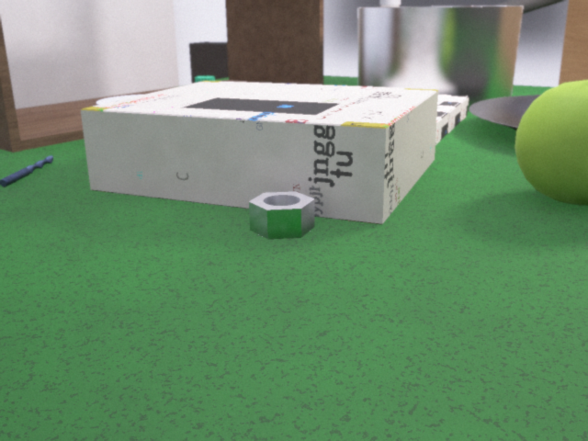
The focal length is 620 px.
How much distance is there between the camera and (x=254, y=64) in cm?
93.6

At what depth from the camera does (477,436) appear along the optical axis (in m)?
0.182

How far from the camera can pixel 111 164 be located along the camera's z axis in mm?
417

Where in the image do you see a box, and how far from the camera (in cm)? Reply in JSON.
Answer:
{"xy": [265, 144], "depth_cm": 36.8}

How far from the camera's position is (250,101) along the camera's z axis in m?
0.434

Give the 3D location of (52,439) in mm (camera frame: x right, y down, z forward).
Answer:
(-71, 65, 184)

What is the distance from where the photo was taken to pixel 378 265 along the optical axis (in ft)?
0.989

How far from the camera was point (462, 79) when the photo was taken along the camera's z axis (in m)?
0.706

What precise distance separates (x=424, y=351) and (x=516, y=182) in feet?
0.813

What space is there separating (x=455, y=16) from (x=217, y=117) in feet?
1.349

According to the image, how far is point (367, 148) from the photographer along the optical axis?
345mm

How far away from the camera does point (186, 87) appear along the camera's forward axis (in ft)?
1.676

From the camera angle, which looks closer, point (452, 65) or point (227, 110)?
point (227, 110)

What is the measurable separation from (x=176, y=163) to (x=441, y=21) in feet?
1.363

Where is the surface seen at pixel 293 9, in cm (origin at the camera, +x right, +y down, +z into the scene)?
(-0.1, -29.3, 86.2)

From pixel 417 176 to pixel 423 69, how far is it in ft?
1.010

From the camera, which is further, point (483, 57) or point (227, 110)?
point (483, 57)

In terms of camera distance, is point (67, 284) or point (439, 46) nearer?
point (67, 284)
